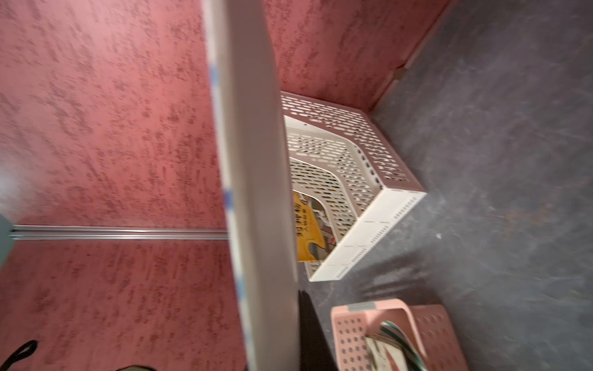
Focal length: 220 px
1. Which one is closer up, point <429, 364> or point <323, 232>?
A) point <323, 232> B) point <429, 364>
B
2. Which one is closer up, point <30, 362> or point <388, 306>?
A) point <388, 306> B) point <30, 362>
A
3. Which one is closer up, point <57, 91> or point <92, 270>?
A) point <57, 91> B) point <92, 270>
A
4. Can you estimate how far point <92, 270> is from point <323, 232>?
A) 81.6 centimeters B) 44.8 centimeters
A
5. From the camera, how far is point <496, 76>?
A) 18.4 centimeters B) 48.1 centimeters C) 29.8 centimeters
C
